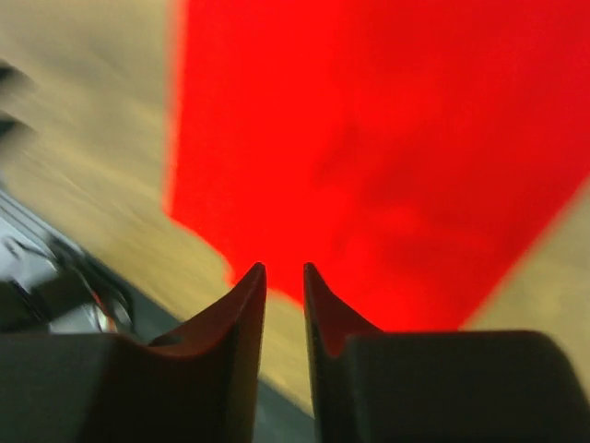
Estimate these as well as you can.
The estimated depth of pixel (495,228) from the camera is 15.8 cm.
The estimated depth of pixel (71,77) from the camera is 32.3 cm.
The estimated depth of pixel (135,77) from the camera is 26.9 cm.
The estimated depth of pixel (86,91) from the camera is 31.7 cm.
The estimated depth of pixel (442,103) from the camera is 14.6 cm.
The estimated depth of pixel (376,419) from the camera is 3.4 cm.
